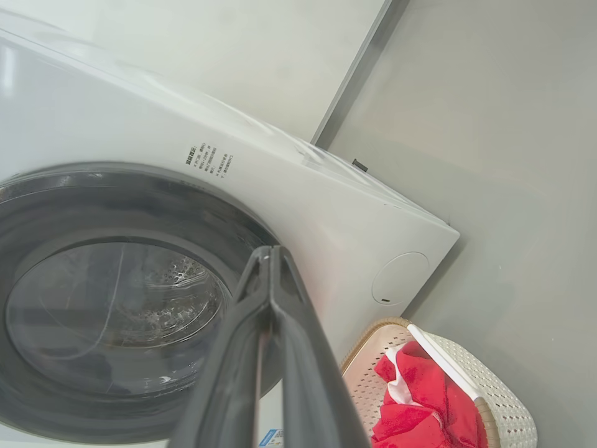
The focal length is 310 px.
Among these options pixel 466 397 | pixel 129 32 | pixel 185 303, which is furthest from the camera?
pixel 129 32

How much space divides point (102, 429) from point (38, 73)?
0.524 m

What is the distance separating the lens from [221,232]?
385 millimetres

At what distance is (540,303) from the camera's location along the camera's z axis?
43.5 cm

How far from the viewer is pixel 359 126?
1042 millimetres

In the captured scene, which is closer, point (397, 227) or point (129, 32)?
point (397, 227)

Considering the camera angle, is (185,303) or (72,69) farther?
(185,303)

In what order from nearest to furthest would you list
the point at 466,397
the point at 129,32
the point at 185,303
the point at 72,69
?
the point at 72,69 < the point at 466,397 < the point at 185,303 < the point at 129,32

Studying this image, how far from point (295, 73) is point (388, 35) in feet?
1.154

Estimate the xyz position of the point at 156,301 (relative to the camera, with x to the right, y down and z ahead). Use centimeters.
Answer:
(-22.7, 12.3, 47.3)

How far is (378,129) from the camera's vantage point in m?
0.944

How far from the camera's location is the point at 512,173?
1.786ft

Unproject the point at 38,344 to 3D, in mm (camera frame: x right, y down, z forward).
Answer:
(-372, 171, 403)

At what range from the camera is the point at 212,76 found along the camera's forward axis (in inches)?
36.15

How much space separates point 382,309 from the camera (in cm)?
55.9

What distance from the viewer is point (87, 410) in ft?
1.493

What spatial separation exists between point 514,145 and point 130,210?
24.28 inches

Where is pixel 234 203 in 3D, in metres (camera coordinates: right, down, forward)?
(-0.078, -0.025, 0.375)

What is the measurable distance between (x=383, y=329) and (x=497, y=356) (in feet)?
0.572

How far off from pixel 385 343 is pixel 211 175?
0.359 metres

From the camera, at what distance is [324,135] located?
1.162 metres

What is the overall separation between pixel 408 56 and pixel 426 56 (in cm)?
8.7

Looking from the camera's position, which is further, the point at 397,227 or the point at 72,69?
the point at 397,227
